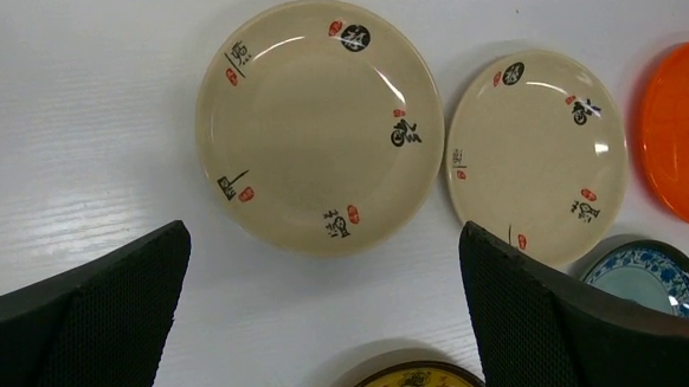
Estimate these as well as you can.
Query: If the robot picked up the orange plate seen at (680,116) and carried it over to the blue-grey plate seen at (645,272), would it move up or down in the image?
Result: down
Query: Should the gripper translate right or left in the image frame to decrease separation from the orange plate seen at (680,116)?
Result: right
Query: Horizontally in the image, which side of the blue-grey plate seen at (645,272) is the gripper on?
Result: left
